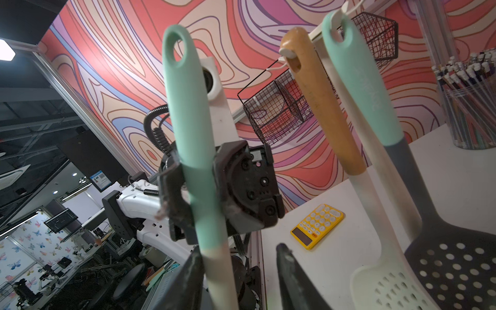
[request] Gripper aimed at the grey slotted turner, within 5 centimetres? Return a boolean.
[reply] false
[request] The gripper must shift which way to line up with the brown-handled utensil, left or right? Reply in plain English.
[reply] The brown-handled utensil lies to the gripper's right.
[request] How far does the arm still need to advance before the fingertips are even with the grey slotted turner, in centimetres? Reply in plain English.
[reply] The approach-axis offset between the TCP and the grey slotted turner is 6.5 centimetres.
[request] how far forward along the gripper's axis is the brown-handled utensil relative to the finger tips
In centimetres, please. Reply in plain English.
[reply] Moving straight along its axis, the tool tip reaches the level of the brown-handled utensil after 7.6 centimetres.
